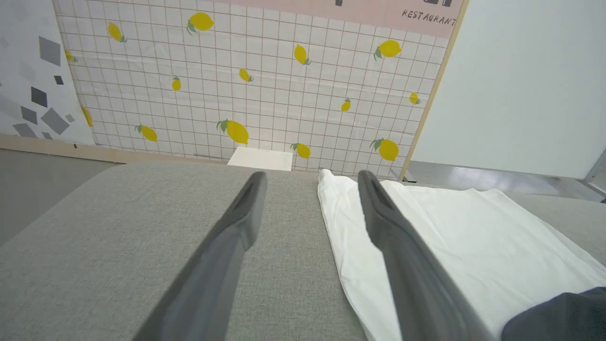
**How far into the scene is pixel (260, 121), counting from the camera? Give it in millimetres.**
836

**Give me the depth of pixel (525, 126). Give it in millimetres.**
1003

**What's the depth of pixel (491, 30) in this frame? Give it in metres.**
0.820

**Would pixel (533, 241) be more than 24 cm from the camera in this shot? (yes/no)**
Yes

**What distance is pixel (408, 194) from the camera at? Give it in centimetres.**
36.9

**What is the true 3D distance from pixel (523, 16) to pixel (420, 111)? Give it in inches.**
20.6

